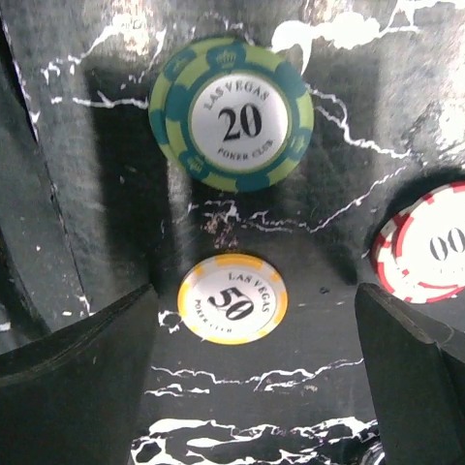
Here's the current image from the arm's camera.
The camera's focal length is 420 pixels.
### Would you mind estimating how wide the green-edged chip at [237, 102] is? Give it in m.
About 0.039 m.

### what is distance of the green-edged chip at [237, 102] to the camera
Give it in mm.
Approximately 111 mm.

